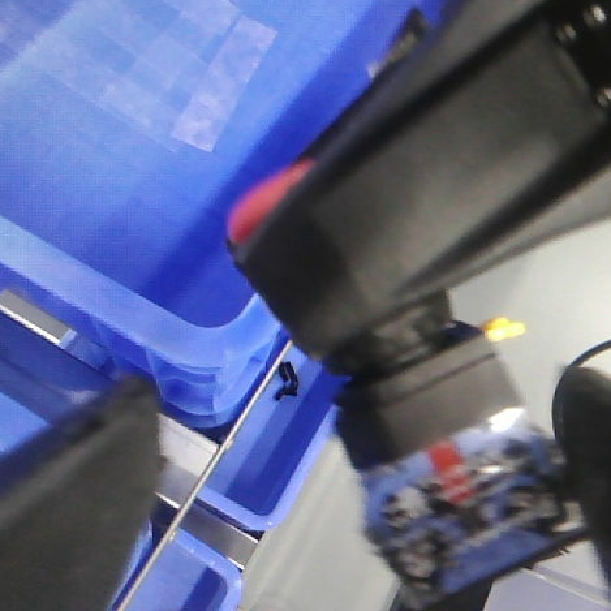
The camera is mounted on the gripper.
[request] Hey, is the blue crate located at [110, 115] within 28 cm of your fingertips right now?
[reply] No
